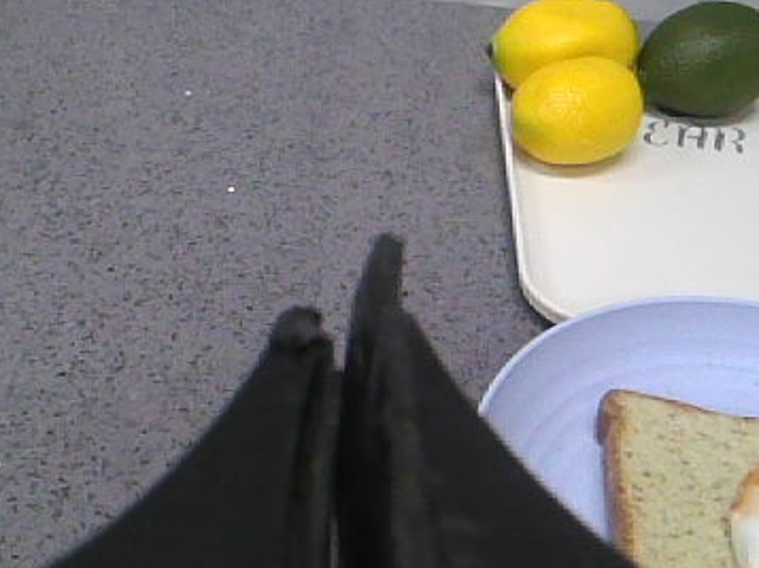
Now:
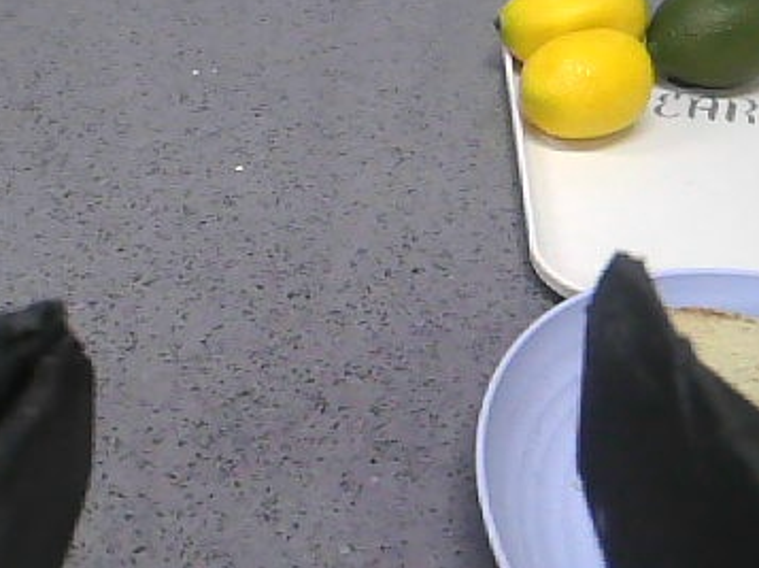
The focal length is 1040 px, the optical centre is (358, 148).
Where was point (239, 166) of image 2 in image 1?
[230, 188]
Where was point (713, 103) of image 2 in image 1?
[701, 131]
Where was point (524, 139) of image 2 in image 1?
[514, 164]
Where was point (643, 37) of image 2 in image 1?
[632, 65]
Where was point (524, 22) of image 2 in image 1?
[515, 49]
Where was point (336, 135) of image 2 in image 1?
[328, 157]
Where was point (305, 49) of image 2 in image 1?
[297, 72]
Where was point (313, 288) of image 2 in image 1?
hidden
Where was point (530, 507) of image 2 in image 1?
hidden
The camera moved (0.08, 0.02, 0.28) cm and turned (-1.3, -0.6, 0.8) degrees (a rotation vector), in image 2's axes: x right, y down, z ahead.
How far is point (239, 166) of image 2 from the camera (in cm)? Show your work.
Same point in image 1: (230, 188)
Lens distortion: small
Corrected for the turn = (230, 188) rotated by (1.3, 0.6, -0.8) degrees = (242, 166)
Shift in x = 242 - 239 = 3 px, too small to triangulate
Estimated depth ≈ 51.6 cm
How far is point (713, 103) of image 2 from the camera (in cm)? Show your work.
Same point in image 1: (701, 131)
Lens distortion: small
Corrected for the turn = (701, 131) rotated by (1.3, 0.6, -0.8) degrees = (713, 102)
Shift in y = 102 - 103 = -1 px, too small to triangulate
Estimated depth ≈ 60.3 cm
